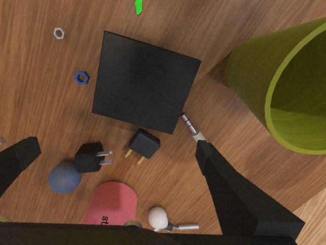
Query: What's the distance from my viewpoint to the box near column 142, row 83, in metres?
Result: About 0.167 m.
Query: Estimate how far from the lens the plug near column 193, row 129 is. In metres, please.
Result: About 0.206 m.
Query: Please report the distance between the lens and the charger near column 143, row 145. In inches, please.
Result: About 8.1 in.
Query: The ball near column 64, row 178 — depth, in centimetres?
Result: About 19.9 cm.
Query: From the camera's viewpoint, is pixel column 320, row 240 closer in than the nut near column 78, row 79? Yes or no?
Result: No.
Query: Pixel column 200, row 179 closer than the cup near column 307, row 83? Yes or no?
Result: No.
